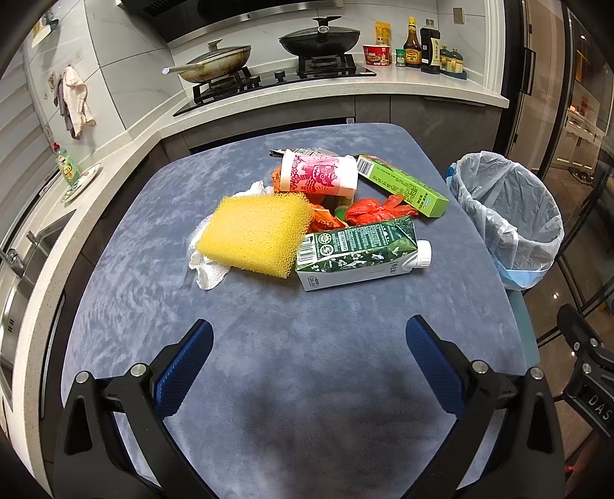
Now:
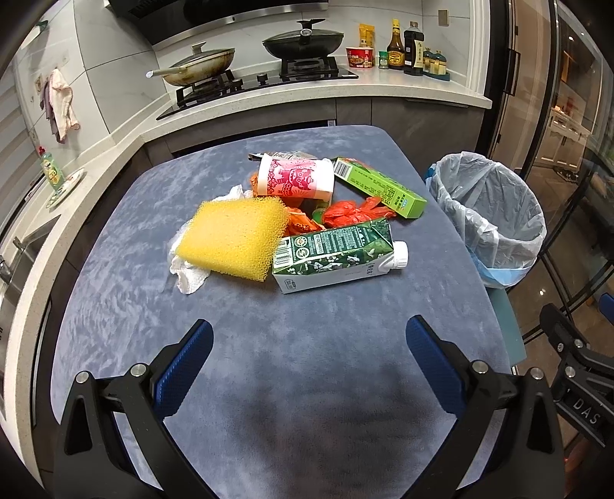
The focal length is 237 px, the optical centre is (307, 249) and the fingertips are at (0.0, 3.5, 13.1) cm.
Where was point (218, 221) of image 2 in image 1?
[241, 216]
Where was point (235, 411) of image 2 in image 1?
[253, 409]
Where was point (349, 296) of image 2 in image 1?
[372, 295]
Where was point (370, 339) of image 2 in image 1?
[393, 339]
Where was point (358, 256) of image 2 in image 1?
[383, 254]
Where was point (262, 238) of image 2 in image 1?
[286, 235]
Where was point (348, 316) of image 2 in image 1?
[371, 316]
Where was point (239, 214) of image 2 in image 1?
[263, 210]
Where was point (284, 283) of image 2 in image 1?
[307, 281]
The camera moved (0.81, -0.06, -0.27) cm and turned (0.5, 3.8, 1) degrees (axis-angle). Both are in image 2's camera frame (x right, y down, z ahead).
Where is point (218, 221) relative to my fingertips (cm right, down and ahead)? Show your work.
Same point in image 1: (241, 216)
Lens distortion: small
With the camera's turn undone = (241, 216) rotated by (-0.5, -3.8, -1) degrees = (223, 219)
Disparity in x = 223 − 218 = 5 px, too small to triangulate
Depth by eye ≈ 23.4 cm
Right of the camera ≈ -9.3 cm
Down from the camera ≈ -3.0 cm
From the fingertips = (right, down, depth) − fingertips = (-9.3, -3.0, 23.4) − (0.0, 3.5, 13.1) = (-9.3, -6.5, 10.3) cm
If I closed now, would that point be between the fingertips? no
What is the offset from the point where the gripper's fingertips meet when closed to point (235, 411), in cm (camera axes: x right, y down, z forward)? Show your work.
Same point in image 1: (253, 409)
Lens distortion: too large to triangulate
Depth by eye ≈ 17.2 cm
Right of the camera ≈ -6.6 cm
Down from the camera ≈ 14.8 cm
From the fingertips = (right, down, depth) − fingertips = (-6.6, 14.8, 17.2) − (0.0, 3.5, 13.1) = (-6.6, 11.3, 4.1) cm
If I closed now, would that point be between the fingertips? no
